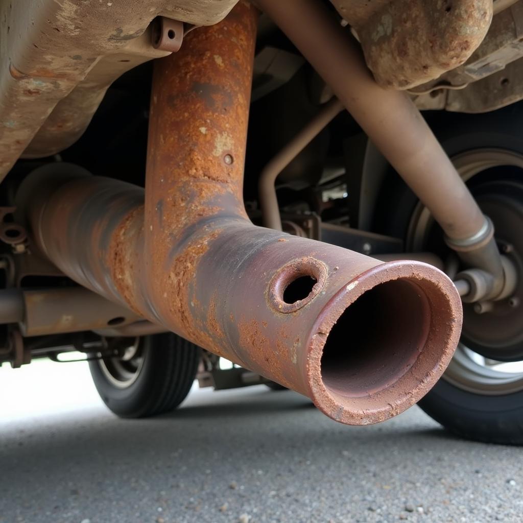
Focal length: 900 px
Distance of the tire near <147, 376> from the lens?
=> 2.82 meters
Please tell me the depth of the point at <4, 133> as seen from the camera.
=> 1.34 meters
Need the farther of the point at <84, 342> and the point at <504, 424> from the camera.
=> the point at <84, 342>
Is the point at <102, 153> nearer than 1 meter to the camera or not? Answer yes or no.
=> no
Compute the norm of the vector from the point at <4, 133> to the tire near <147, 376>.
=> 1.58 meters
Measure the point at <504, 424> to the point at <84, 342>, straight line.
=> 1.15 meters
